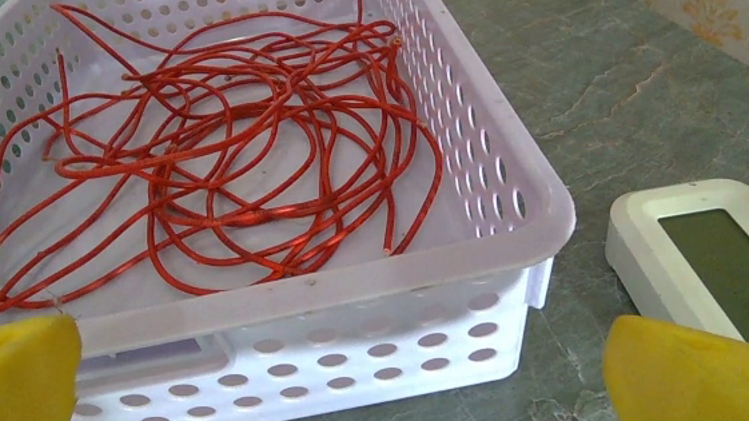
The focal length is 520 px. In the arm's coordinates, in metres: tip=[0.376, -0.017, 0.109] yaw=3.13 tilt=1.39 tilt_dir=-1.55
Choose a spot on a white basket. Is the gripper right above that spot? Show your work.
White basket: pixel (373, 329)
Going straight down, the gripper lands: below the image
Offset right in the image ~ 0.001 m
Offset up in the image ~ 0.027 m
Image right, in the arm's axes = (cos(yaw), sin(yaw)) = (cos(3.13), sin(3.13)) = (-1.000, 0.012)
Image up, in the arm's axes = (-sin(yaw), cos(yaw)) = (-0.012, -1.000)
Move = offset right * image right + offset up * image up = 0.001 * (-1.000, 0.012) + 0.027 * (-0.012, -1.000) = (-0.001, -0.027) m
New position = tip + move = (0.376, -0.017) + (-0.001, -0.027) = (0.375, -0.044) m
Length of the move = sqrt((-0.001)**2 + (-0.027)**2) = 0.027 m
Lined up (within 0.02 m)? 0.027 >= 0.02, so no
